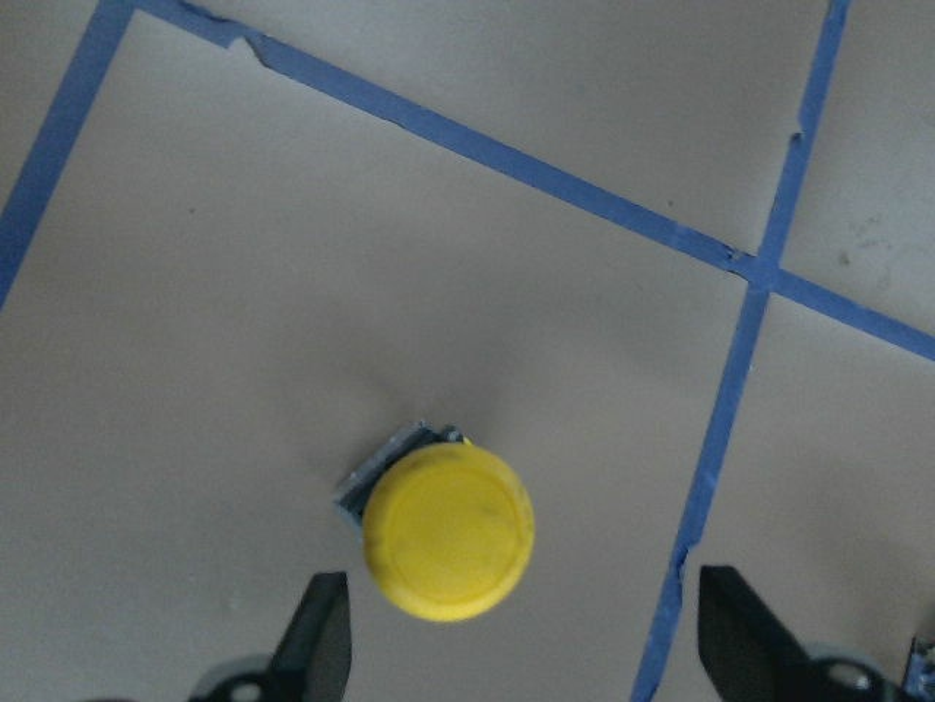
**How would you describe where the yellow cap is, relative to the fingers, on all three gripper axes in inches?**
left by 0.7 inches, then up by 0.7 inches, then back by 0.2 inches

